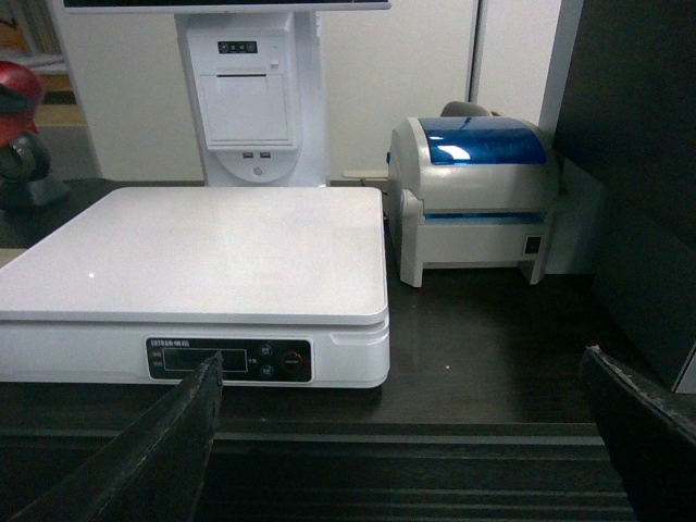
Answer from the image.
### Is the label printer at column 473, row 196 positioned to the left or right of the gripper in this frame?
right

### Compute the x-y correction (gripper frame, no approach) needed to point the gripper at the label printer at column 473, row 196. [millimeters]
right: 112 mm and down: 97 mm

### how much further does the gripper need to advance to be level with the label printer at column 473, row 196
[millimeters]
~374 mm

